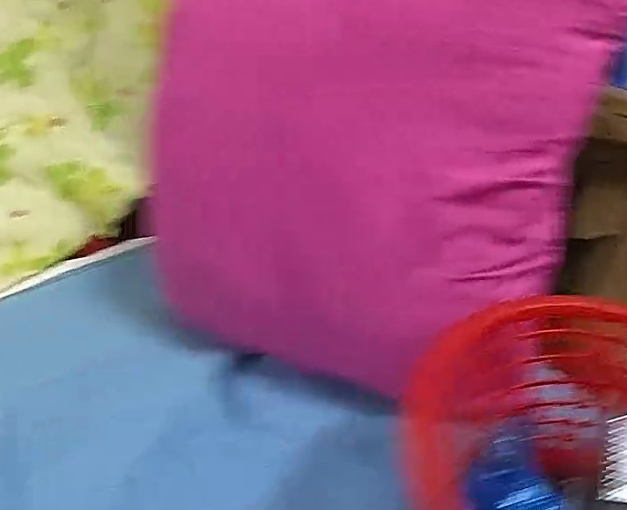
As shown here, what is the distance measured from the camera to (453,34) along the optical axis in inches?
11.24

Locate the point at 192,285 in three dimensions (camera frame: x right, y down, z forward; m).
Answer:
(-0.105, 0.023, 0.463)

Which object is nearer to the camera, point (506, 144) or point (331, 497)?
point (506, 144)

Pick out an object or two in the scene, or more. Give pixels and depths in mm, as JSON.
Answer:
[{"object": "magenta pillow", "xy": [381, 136], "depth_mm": 315}, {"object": "blue sheet", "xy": [91, 436], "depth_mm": 382}]

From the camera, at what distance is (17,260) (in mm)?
741

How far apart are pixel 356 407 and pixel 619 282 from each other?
0.351 m

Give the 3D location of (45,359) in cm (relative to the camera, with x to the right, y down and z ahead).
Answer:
(-27.6, 8.8, 49.6)

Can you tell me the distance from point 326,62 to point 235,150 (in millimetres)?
91

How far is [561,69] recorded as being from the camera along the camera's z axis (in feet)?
0.881

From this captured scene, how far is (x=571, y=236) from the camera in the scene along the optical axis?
1.564ft

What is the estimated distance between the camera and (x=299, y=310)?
14.92 inches

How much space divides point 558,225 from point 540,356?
0.295 ft

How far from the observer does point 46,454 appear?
14.47 inches

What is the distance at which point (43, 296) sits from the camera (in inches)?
25.13

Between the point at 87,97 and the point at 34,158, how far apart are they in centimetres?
12.7

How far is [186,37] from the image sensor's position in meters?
0.406

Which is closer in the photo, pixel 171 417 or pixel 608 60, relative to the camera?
pixel 608 60

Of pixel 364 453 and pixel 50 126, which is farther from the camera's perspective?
pixel 50 126
